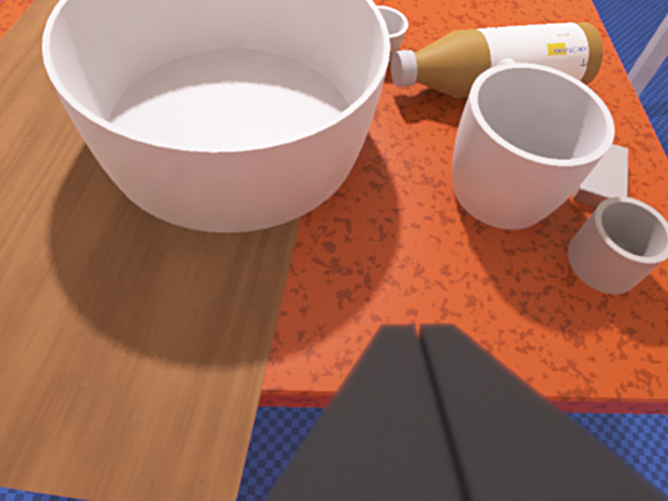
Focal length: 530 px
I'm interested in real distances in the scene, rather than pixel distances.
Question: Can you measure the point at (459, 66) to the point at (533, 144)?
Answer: about 88 mm

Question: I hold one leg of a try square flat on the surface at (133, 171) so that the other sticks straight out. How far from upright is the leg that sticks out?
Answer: about 85°

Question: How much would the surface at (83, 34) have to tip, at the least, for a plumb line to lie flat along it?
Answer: about 4°

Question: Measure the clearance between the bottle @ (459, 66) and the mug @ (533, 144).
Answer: about 11 mm

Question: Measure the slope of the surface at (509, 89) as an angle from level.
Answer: about 89°

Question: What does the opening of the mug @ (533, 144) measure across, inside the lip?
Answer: about 88 mm

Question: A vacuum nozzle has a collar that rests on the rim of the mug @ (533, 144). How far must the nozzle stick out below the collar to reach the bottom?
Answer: about 80 mm

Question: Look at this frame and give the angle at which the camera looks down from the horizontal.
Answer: about 58°

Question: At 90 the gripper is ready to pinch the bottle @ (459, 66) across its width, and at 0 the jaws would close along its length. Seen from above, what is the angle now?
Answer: about 14°

